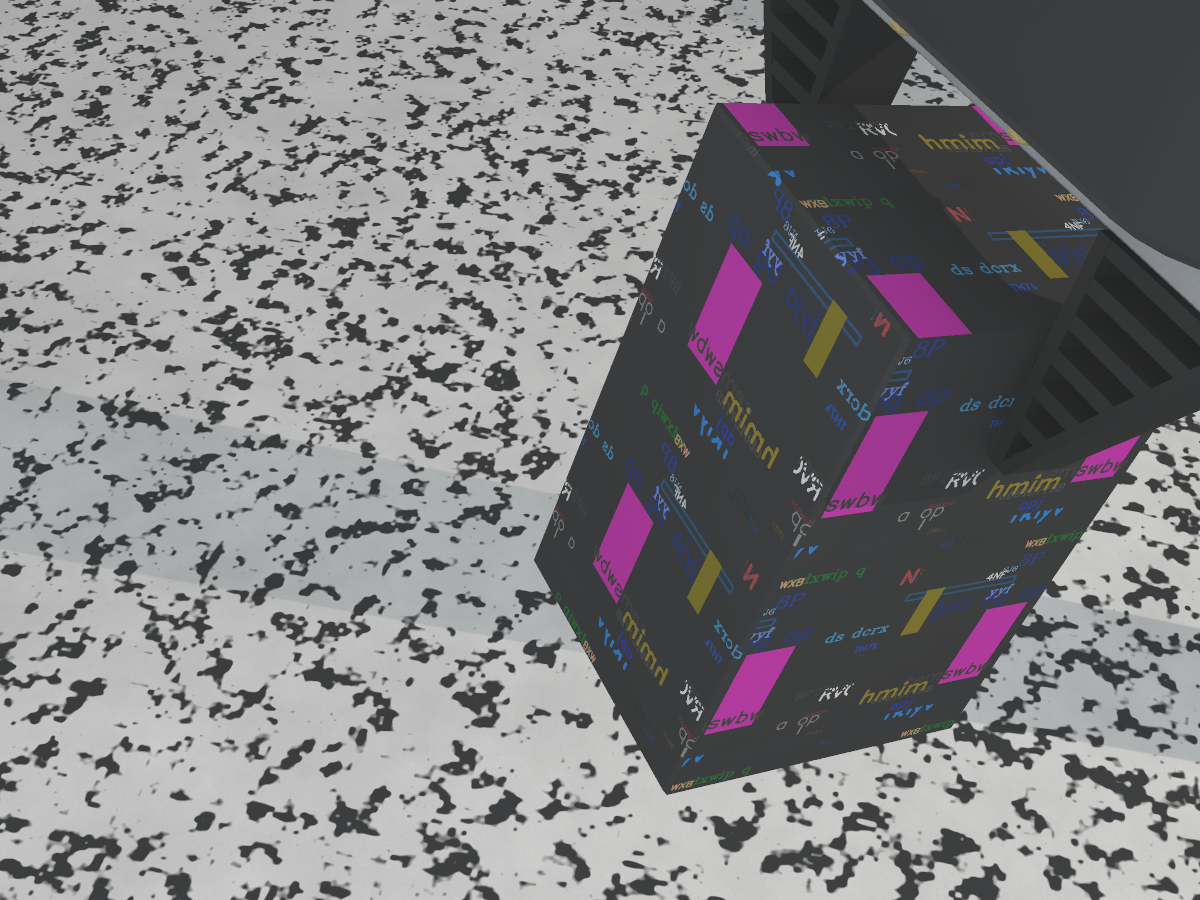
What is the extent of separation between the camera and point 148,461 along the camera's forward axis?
0.826 metres

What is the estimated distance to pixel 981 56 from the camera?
0.270 meters

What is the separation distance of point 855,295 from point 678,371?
5.3cm

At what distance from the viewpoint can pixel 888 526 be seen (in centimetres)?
30.1

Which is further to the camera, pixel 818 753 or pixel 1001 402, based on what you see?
pixel 818 753

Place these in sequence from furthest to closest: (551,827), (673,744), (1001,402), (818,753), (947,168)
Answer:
(551,827)
(818,753)
(673,744)
(947,168)
(1001,402)

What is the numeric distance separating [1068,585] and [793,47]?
19.71 inches

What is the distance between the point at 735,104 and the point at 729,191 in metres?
0.016

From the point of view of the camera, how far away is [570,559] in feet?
1.178

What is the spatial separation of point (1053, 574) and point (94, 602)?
20.59 inches

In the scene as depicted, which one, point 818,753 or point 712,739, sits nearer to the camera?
point 712,739

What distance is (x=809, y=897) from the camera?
25.73 inches

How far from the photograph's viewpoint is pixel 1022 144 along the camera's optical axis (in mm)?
269

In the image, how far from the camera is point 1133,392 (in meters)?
0.263

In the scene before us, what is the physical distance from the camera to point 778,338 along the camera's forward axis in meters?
0.291

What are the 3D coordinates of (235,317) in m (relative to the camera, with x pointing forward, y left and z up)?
(0.909, 0.193, 0.070)

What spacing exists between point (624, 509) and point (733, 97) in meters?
0.779

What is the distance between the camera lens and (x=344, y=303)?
0.919 meters

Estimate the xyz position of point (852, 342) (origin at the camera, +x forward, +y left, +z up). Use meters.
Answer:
(0.274, -0.040, 0.017)

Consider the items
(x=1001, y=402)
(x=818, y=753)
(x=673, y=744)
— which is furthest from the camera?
(x=818, y=753)

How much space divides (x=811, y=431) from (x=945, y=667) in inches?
3.51

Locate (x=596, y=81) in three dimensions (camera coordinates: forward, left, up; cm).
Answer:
(108.9, 0.2, 23.4)

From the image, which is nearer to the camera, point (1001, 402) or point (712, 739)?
point (1001, 402)
